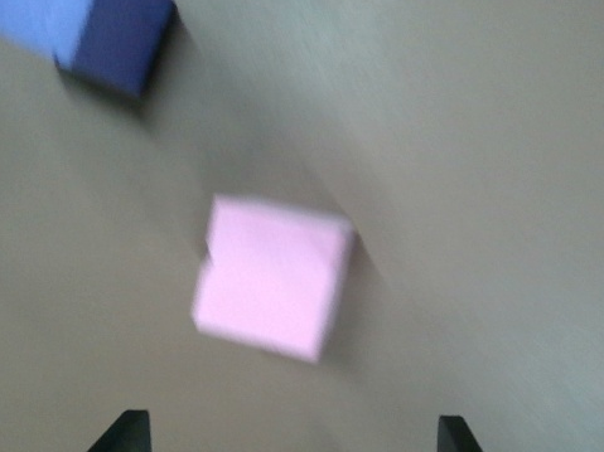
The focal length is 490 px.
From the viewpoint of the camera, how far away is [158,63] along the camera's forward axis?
295mm

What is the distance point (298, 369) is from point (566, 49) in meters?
0.226

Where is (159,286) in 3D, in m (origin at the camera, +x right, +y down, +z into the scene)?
(-0.087, 0.037, 0.300)

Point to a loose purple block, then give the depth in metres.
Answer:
(76, 16), 0.238 metres

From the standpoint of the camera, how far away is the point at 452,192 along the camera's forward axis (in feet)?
0.863

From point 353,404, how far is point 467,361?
70 mm

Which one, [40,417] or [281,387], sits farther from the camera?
[40,417]

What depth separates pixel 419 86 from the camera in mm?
265

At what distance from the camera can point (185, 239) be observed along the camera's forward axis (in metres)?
0.296

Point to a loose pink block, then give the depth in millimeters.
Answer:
(271,275), 222 millimeters

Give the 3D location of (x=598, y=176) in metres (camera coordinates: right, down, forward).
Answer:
(0.154, -0.026, 0.247)

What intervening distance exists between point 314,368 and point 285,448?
5.5cm

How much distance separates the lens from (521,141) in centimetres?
25.5

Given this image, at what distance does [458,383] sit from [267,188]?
0.155 meters

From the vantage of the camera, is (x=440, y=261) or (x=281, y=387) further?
(x=281, y=387)

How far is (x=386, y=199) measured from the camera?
0.270 metres

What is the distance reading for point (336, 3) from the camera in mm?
272

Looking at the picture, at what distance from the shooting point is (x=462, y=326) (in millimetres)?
264

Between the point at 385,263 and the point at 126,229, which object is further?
the point at 126,229
